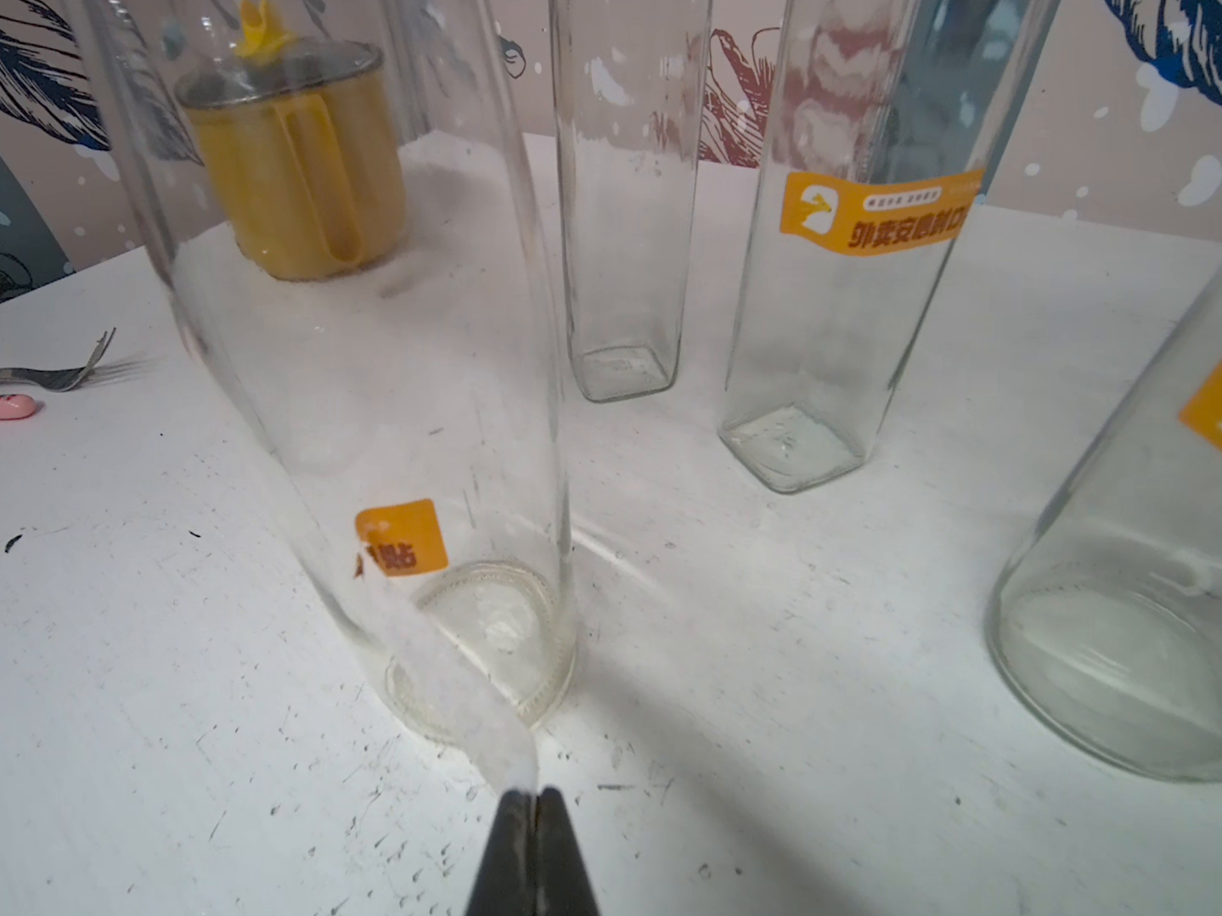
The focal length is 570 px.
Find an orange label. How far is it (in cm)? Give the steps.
Position in the image: (860, 220)
Opposite edges: (781, 214), (968, 212)
Size in pixels = √((968 - 781)² + (214 - 212)²) = 187 px
True size ≈ 5.8 cm
Depth = focal length × true size / size in pixels = 570 × 5.8 / 187 = 17.7 cm
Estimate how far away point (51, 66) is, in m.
0.499
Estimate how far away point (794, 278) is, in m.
0.198
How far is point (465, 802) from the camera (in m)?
0.182
